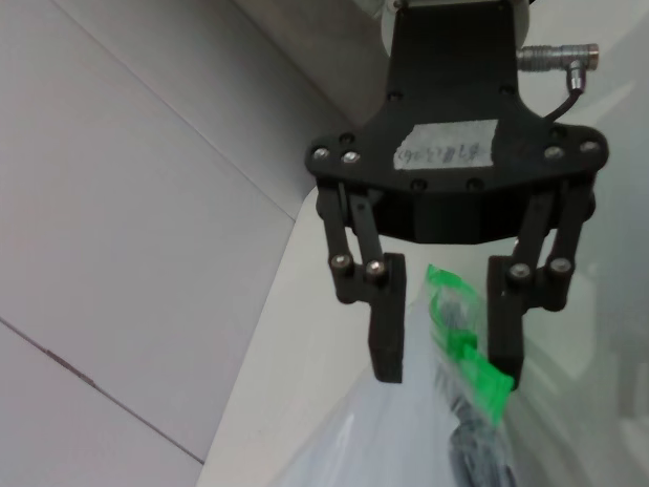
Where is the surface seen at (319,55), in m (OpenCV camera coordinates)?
(-0.010, -0.344, 1.172)

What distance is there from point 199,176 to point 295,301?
0.22 m

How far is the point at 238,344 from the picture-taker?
0.69 metres

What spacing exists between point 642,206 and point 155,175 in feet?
1.74

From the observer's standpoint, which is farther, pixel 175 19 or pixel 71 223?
pixel 175 19

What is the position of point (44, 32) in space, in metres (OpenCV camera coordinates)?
(-0.310, -0.234, 0.715)

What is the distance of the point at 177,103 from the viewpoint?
0.83 meters

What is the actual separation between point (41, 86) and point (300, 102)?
0.51 m

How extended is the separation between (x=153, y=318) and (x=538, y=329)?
39.7cm

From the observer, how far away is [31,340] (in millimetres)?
522

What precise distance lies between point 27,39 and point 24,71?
0.05 metres

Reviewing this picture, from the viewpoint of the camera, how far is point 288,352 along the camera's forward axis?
591 mm

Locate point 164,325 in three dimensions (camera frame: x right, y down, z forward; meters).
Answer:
(-0.158, 0.081, 0.629)

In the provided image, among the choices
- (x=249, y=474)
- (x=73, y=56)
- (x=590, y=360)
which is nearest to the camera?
(x=590, y=360)

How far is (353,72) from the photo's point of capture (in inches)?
46.82

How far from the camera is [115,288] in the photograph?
0.61 metres

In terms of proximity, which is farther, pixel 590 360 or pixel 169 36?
pixel 169 36

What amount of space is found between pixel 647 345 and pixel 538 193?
146mm

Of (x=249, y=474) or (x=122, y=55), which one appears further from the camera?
(x=122, y=55)

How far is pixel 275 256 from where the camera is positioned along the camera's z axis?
822 millimetres

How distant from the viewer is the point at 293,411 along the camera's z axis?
0.50 metres

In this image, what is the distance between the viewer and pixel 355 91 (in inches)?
47.70

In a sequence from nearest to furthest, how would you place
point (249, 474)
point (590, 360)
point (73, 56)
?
1. point (590, 360)
2. point (249, 474)
3. point (73, 56)
